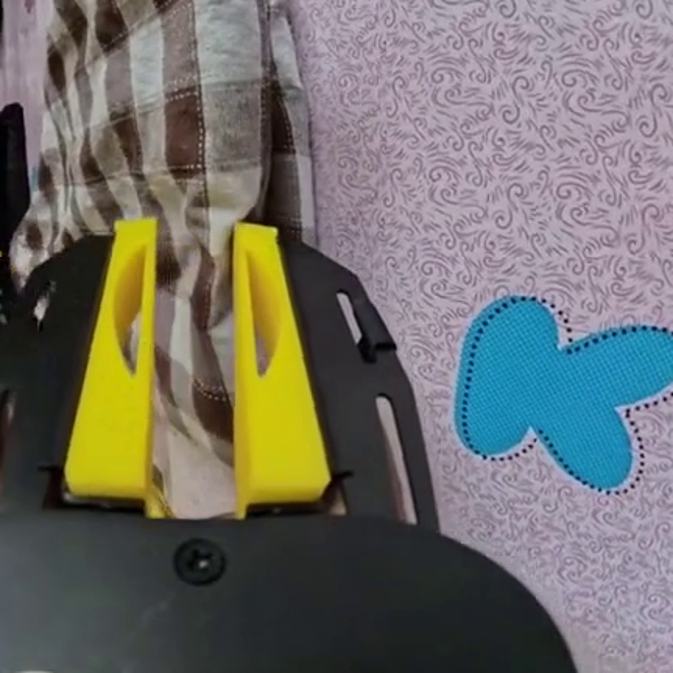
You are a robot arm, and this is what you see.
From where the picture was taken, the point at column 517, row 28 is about 12.9 cm away.
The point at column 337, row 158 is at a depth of 19.6 cm.
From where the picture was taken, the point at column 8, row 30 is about 49.7 cm away.
